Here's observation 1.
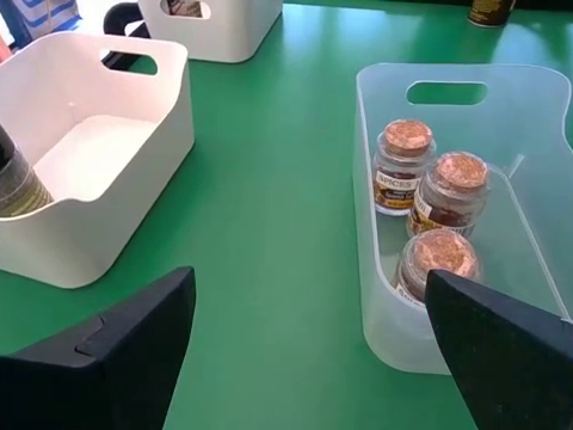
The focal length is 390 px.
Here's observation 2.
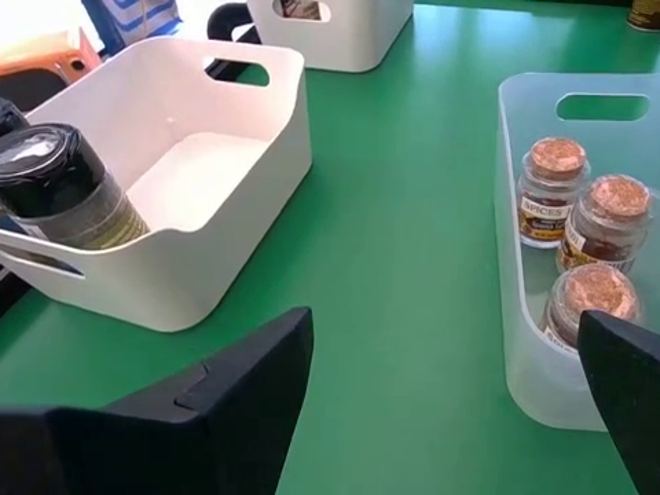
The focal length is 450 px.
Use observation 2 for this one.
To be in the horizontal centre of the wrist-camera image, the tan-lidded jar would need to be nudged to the left.
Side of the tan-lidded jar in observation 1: right.
